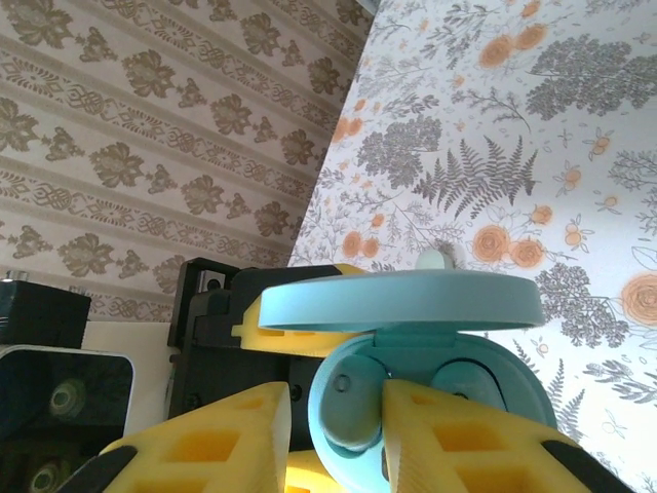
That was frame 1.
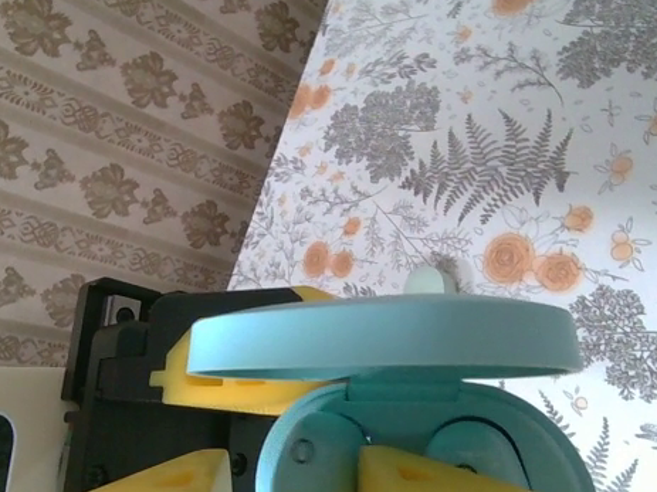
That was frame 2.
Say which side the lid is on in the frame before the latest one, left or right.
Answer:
right
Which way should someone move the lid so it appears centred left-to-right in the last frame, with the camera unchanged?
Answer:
left
